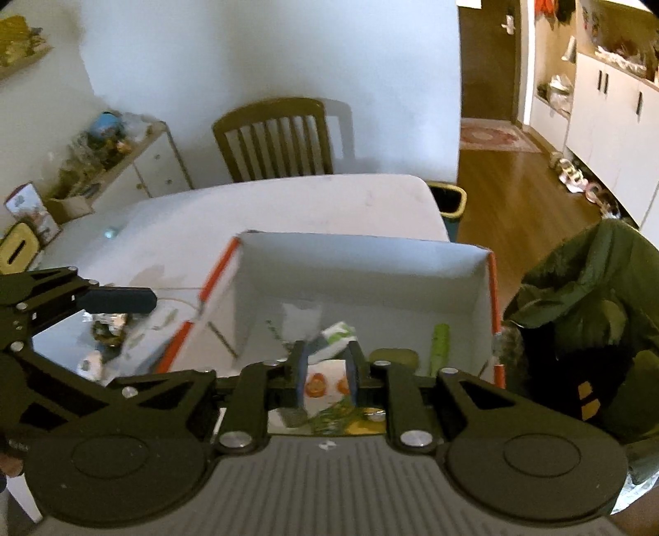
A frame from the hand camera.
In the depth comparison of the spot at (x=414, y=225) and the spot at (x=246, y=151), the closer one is the spot at (x=414, y=225).
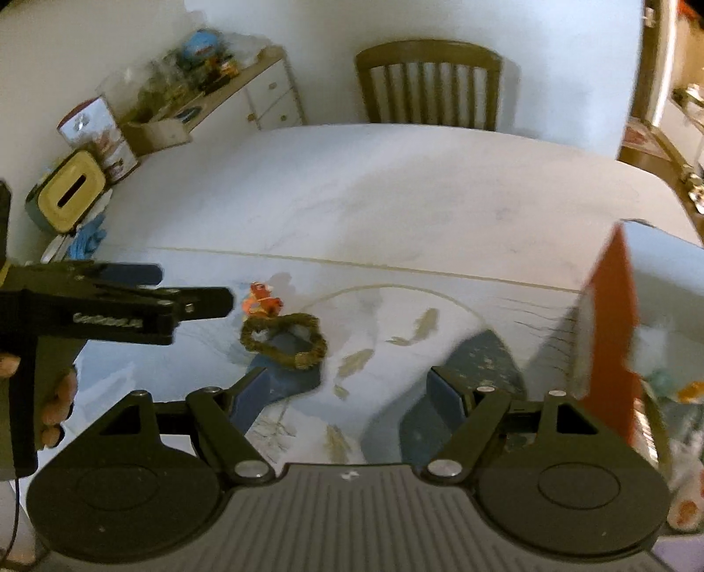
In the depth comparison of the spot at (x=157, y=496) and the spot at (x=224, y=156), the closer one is the spot at (x=157, y=496).
